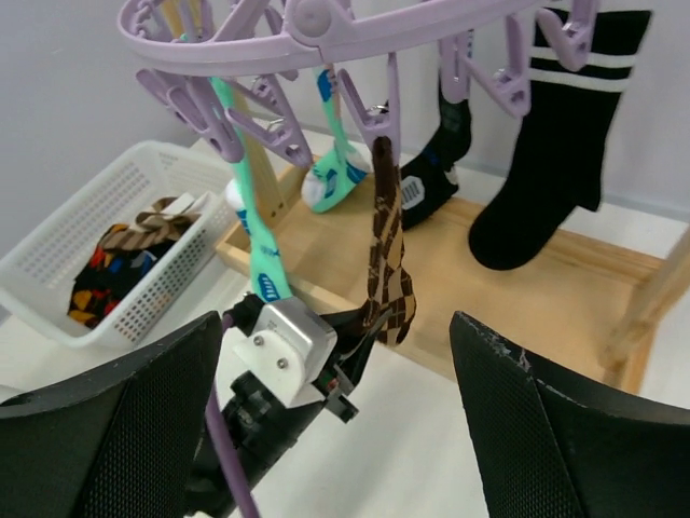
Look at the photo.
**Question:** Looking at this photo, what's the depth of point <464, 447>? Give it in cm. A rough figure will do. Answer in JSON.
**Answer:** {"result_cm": 46}

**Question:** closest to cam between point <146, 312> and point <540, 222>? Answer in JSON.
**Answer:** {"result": "point <540, 222>"}

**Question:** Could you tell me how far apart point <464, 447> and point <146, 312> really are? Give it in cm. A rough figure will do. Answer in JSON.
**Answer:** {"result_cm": 46}

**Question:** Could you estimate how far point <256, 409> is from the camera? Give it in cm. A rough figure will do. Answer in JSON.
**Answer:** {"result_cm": 29}

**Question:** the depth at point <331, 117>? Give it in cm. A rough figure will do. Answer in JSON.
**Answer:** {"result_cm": 52}

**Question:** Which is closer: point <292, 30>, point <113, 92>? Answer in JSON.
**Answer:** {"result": "point <292, 30>"}

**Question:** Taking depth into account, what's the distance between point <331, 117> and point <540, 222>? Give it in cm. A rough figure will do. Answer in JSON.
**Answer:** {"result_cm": 27}

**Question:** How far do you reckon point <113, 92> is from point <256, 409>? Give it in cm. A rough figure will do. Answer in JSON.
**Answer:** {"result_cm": 76}

